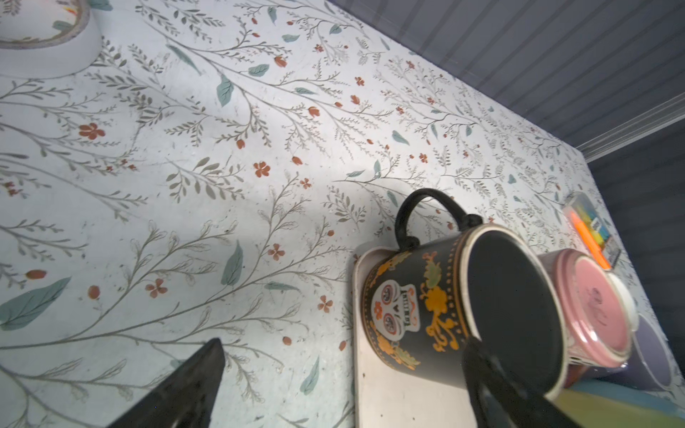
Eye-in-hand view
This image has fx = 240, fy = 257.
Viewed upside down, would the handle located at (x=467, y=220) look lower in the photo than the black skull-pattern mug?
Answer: yes
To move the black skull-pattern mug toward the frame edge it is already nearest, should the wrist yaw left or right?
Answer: left
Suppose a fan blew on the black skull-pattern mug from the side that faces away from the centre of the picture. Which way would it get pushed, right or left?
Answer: left
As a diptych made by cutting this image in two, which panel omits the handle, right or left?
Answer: left
